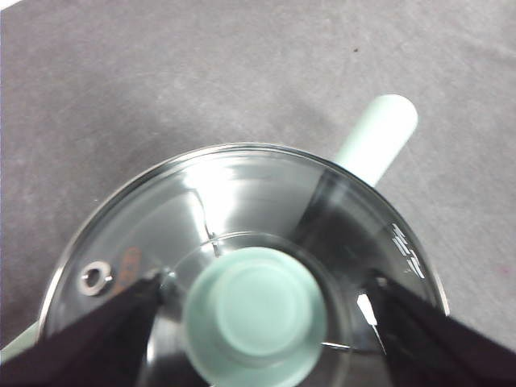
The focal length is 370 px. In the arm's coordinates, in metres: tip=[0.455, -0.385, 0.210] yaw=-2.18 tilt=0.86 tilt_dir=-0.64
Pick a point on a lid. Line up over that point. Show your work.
Lid: pixel (189, 219)
Where the gripper would land: (267, 281)
Error right in the image: about -0.033 m
Error up in the image: about 0.034 m
Image right, in the arm's axes = (cos(yaw), sin(yaw)) = (cos(-2.18), sin(-2.18)) = (-0.572, -0.820)
Image up, in the arm's axes = (-sin(yaw), cos(yaw)) = (0.820, -0.572)
Move = error right * image right + error up * image up = -0.033 * (-0.572, -0.820) + 0.034 * (0.820, -0.572) = (0.047, 0.008) m
Goal = tip + move = (0.455, -0.385) + (0.047, 0.008) = (0.502, -0.377) m
Length of the move = sqrt(0.047^2 + 0.008^2) = 0.048 m
Lined up before moving (within 0.02 m)? 0.048 >= 0.02, so no
